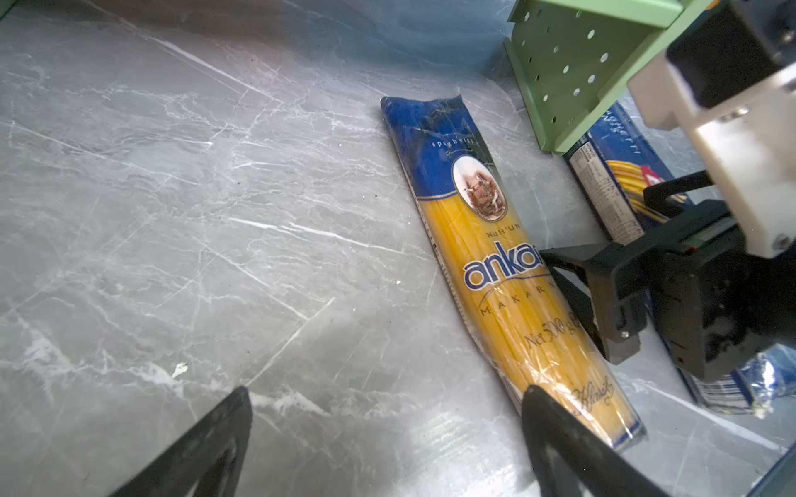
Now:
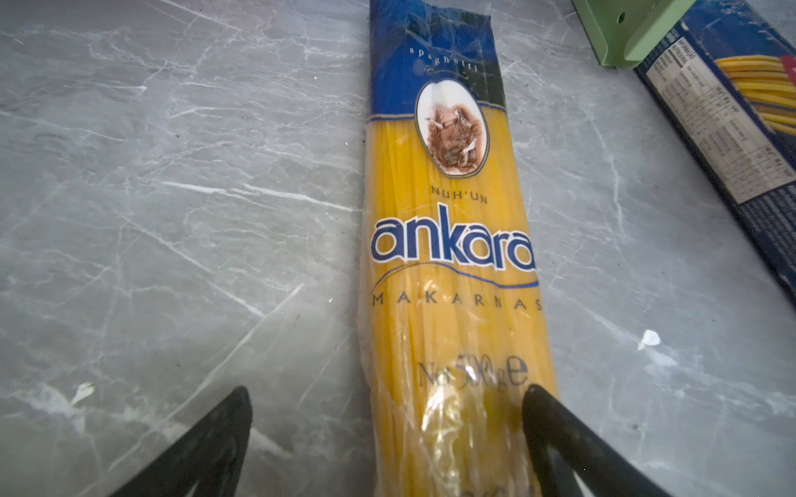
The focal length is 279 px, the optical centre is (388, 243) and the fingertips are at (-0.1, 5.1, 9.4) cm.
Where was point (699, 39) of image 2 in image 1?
[598, 145]
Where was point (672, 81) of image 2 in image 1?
[583, 169]
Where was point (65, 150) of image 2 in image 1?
[152, 189]
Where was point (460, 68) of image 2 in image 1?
[465, 145]
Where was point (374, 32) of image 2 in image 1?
[388, 121]
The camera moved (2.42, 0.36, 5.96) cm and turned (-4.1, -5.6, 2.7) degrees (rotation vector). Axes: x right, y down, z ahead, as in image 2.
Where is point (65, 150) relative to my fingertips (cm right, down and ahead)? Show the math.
In image 1: (152, 189)
Lens distortion: small
Without the rotation = (152, 189) rotated by (4.1, 5.6, -2.7) degrees = (190, 183)
Disparity in x = 190 - 65 = 125 px
Pixels from centre = 190 - 388 = -198 px
Depth = (focal length × move right - pixels from centre × move ahead) / disparity = (279 × 2.42 - (-198) × 5.96) / 125 = (675.18 - (-1180.08)) / 125 = 1855.26 / 125 = 14.8 cm
Right of the camera ≈ -17.2 cm
Down from the camera ≈ -4.7 cm
From the fingertips = (right, down, depth) - fingertips = (-17.2, -4.7, 14.8) - (-0.1, 5.1, 9.4) = (-17.1, -9.8, 5.4) cm
Would closing now pinch that exact spot? no
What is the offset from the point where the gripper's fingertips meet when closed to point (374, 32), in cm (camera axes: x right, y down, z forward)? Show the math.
In image 1: (388, 121)
Lens distortion: small
Without the rotation = (388, 121) rotated by (4.1, 5.6, -2.7) degrees = (409, 95)
Disparity in y = 95 - 32 = 63 px
Pixels from centre = 95 - 243 = -148 px
Depth = (focal length × move down - pixels from centre × move ahead) / disparity = (279 × 0.36 - (-148) × 5.96) / 63 = (100.44 - (-882.08)) / 63 = 982.52 / 63 = 15.6 cm
Right of the camera ≈ -0.8 cm
Down from the camera ≈ -11.0 cm
From the fingertips = (right, down, depth) - fingertips = (-0.8, -11.0, 15.6) - (-0.1, 5.1, 9.4) = (-0.7, -16.1, 6.2) cm
Would closing now pinch that exact spot? no
